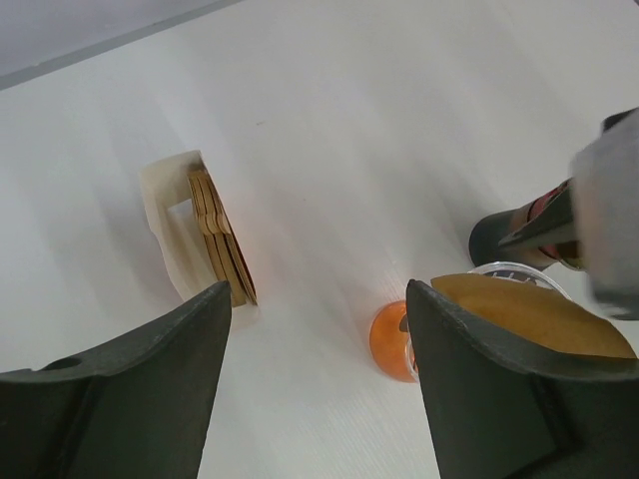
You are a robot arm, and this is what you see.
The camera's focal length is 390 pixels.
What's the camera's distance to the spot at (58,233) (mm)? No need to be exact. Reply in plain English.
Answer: Close to 424 millimetres.
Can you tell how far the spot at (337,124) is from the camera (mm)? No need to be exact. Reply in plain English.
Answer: The depth is 502 millimetres.
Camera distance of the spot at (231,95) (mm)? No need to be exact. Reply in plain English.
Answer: 493 millimetres from the camera.
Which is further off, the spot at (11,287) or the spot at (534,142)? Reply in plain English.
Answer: the spot at (534,142)
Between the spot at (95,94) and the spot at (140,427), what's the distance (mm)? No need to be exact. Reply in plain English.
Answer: Looks like 508 millimetres.
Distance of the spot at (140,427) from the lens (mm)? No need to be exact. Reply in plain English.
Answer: The camera is 76 millimetres from the spot at (140,427).
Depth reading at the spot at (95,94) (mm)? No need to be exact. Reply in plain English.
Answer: 468 millimetres, roughly.
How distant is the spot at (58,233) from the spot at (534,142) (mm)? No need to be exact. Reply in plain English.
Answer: About 608 millimetres.
